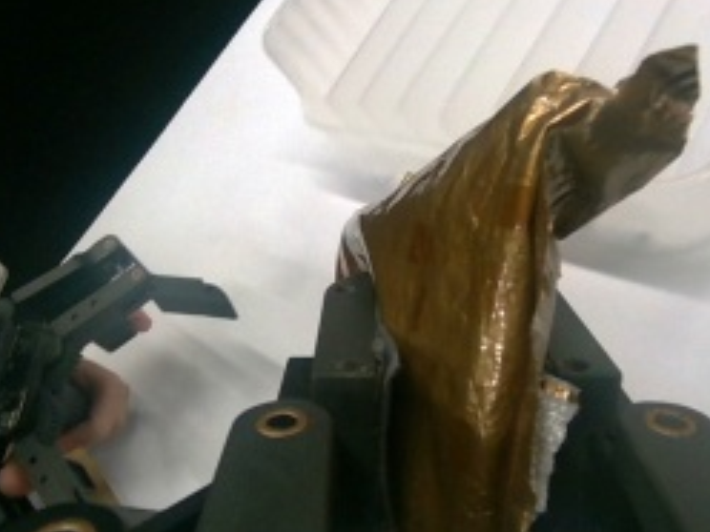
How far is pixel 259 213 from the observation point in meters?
0.414

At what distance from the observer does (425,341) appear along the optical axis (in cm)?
8.0

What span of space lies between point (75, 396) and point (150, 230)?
0.174 meters

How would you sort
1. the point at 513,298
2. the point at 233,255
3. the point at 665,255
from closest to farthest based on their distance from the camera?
1. the point at 513,298
2. the point at 665,255
3. the point at 233,255

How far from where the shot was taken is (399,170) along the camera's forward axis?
0.341 meters

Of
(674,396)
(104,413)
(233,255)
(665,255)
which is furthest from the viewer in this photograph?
(233,255)

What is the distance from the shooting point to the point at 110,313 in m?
0.299

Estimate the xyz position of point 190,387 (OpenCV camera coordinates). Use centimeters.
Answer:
(-9.6, 7.2, 36.7)

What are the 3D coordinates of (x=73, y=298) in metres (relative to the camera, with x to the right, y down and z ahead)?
(-0.134, 0.016, 0.301)

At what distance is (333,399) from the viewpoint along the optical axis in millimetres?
78

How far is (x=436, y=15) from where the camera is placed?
1.023 ft

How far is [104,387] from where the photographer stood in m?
0.352

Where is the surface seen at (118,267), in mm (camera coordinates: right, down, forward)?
(-115, 1, 308)

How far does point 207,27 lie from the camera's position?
653 mm

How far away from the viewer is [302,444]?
0.069m

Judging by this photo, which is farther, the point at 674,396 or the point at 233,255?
the point at 233,255

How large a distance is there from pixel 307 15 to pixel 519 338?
30.7cm

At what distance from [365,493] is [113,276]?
0.854ft

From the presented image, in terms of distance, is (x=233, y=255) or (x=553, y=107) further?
(x=233, y=255)

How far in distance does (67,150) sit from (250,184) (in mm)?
292

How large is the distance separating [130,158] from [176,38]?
13.0cm

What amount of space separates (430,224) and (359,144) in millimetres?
259

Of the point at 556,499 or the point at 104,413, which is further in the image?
the point at 104,413
